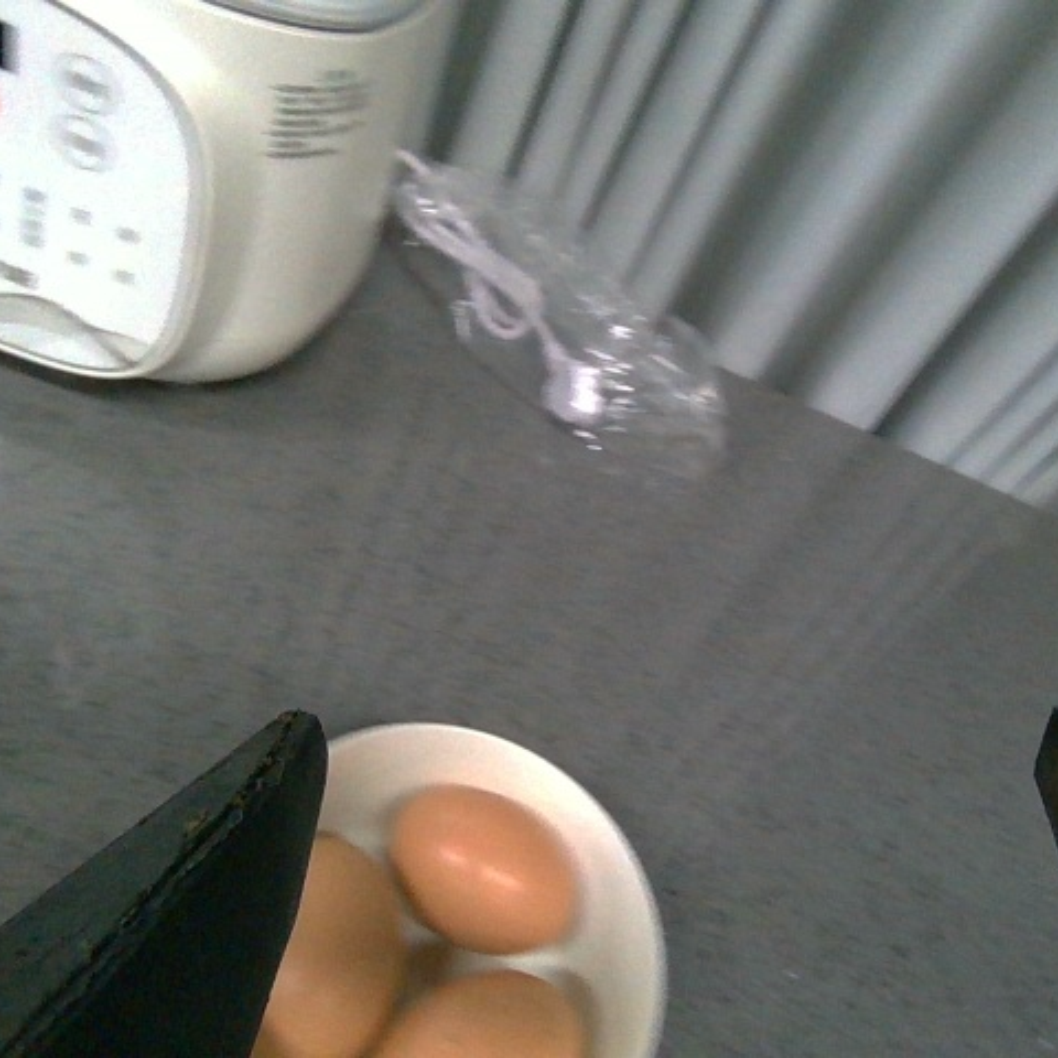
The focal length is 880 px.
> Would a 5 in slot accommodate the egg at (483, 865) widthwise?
yep
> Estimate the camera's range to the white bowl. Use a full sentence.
The camera depth at the white bowl is 10 in.
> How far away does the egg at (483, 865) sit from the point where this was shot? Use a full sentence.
The egg at (483, 865) has a depth from the camera of 10 in.
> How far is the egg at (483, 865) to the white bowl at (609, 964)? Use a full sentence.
As the crow flies, the egg at (483, 865) to the white bowl at (609, 964) is 2 in.
